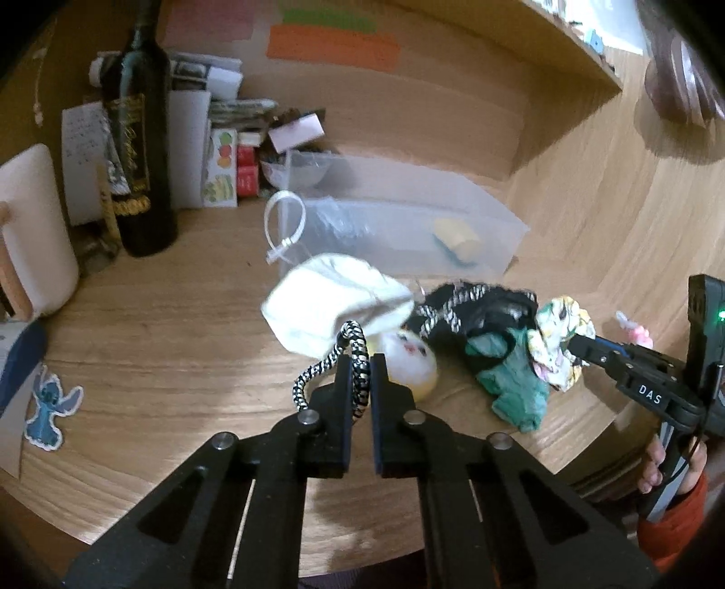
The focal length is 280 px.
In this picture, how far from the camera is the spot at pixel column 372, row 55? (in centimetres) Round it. 32 cm
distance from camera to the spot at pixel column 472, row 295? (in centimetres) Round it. 18 cm
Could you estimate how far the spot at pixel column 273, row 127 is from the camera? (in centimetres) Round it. 32 cm
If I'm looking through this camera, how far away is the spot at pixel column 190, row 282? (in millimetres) 213 mm
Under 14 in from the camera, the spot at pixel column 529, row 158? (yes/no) No
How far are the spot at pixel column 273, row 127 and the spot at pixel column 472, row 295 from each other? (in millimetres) 327 mm
